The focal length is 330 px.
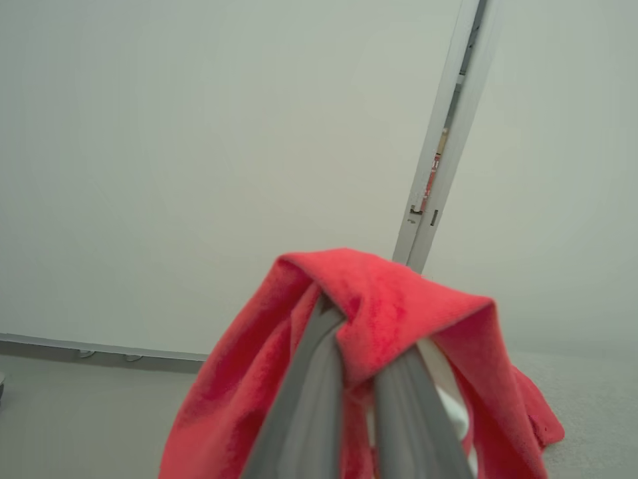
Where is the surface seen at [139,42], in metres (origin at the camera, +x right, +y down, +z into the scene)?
(-0.287, -0.316, 0.534)

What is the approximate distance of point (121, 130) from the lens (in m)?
0.59

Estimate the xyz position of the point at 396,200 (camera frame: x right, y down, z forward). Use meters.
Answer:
(0.161, -0.080, 0.663)

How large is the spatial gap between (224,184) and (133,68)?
0.770 feet

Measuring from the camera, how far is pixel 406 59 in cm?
56.0

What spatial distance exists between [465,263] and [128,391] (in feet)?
2.63

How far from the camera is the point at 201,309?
733mm

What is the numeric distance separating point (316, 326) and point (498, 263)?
75.8cm

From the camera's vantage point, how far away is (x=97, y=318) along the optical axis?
2.399ft

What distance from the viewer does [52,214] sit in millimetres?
644

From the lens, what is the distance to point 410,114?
600 millimetres

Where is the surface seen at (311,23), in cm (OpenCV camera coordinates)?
(-1.2, -35.5, 53.1)

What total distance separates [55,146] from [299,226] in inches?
17.87

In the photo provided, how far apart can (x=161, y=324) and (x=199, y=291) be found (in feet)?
0.40

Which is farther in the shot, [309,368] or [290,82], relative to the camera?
[290,82]

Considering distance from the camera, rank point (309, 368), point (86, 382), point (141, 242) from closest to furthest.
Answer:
point (309, 368) < point (141, 242) < point (86, 382)

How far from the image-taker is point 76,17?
0.52m

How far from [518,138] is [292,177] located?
1.508ft

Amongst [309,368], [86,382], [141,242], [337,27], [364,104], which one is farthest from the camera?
[86,382]

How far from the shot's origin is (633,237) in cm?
70.1

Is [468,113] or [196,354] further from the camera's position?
[196,354]

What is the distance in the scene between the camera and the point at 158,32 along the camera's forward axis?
529 millimetres

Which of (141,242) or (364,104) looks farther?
(141,242)
